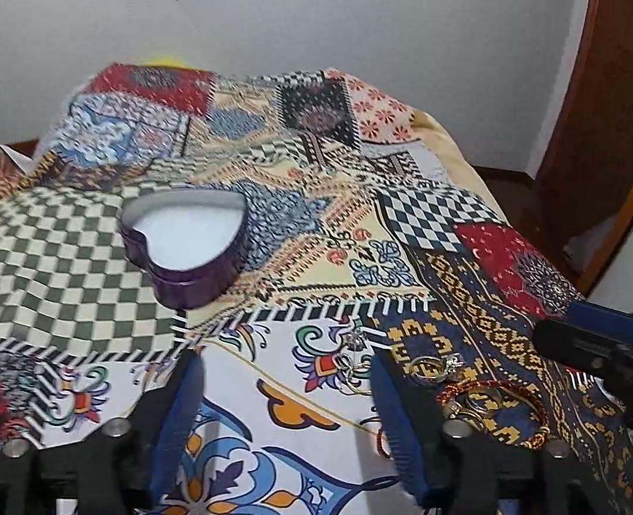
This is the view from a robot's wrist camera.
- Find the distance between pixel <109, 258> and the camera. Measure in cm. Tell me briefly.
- From the lens, pixel <109, 258> is about 25.2 cm away.
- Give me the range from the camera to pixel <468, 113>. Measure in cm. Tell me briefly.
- Along the camera's viewing axis, pixel <468, 113> is 168.4 cm out.
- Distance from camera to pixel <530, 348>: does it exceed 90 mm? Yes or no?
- yes
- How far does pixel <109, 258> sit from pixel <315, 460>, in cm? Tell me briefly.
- The distance separating pixel <315, 460> and pixel <109, 258> is roughly 21.9 cm.
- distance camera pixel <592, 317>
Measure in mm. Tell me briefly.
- The camera is separated from pixel <592, 317> by 157 mm.
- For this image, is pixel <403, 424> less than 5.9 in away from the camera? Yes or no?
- yes
